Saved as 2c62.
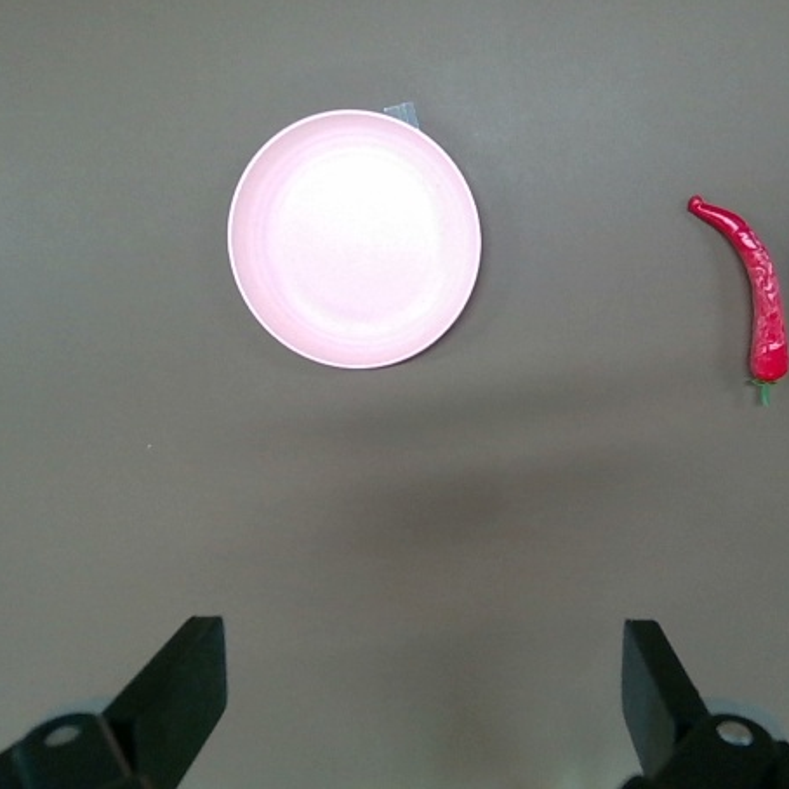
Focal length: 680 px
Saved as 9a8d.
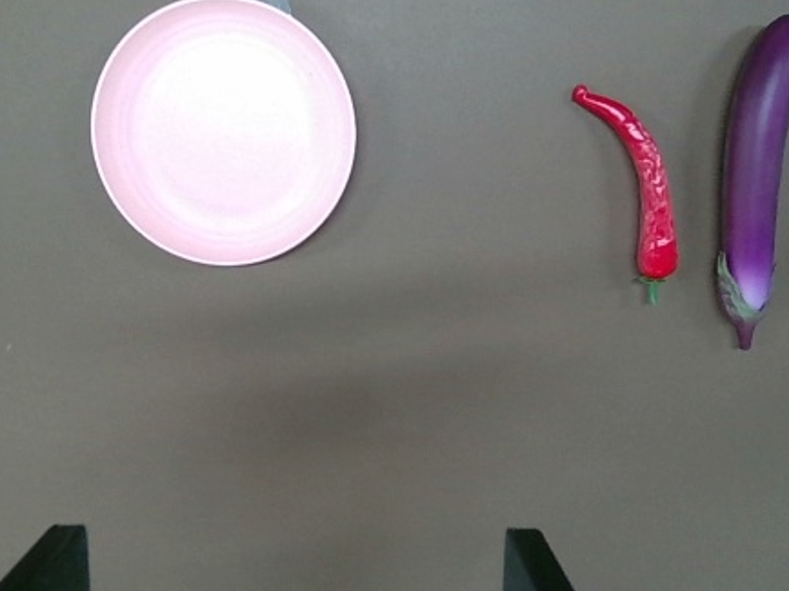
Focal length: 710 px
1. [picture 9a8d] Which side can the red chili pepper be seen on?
Right.
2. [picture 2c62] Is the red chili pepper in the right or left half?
Right.
